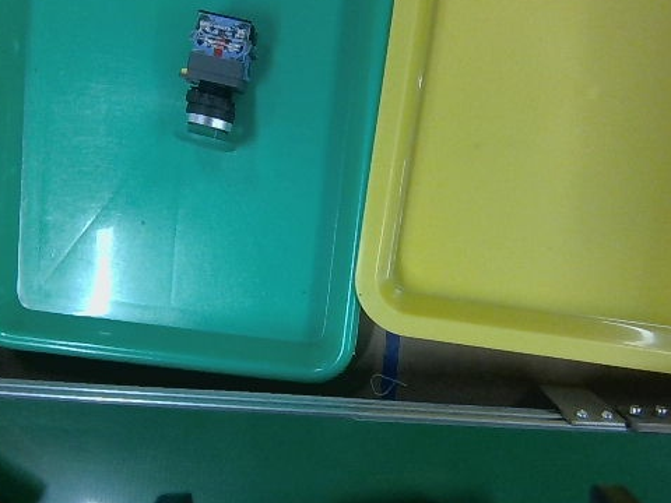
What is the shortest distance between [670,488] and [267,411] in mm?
239

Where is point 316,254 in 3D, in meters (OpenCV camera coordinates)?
(-0.013, 0.002, 0.431)

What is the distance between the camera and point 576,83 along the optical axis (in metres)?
0.410

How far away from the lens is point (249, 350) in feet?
1.407

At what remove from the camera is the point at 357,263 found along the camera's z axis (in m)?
0.405

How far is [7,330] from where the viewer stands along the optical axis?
42.2 cm

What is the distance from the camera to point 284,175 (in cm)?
42.5

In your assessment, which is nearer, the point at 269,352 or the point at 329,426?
the point at 329,426

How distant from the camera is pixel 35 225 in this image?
1.422 feet

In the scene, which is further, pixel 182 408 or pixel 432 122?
pixel 432 122

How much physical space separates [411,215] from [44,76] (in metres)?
0.252

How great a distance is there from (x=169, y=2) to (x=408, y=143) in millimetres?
174

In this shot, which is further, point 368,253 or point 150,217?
point 150,217

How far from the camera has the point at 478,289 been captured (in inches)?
16.98

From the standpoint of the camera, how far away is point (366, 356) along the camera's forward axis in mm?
441

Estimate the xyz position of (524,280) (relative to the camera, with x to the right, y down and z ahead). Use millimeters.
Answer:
(125, 19, 429)

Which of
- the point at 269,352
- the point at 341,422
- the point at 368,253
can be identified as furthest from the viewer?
the point at 269,352

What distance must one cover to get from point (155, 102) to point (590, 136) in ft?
0.914

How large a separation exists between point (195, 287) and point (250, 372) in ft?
0.229

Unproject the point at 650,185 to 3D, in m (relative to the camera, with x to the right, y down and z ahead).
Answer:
(0.203, -0.043, 0.418)

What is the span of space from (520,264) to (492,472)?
135mm

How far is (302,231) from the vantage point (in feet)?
1.408

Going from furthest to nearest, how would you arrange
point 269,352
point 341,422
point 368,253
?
1. point 269,352
2. point 368,253
3. point 341,422
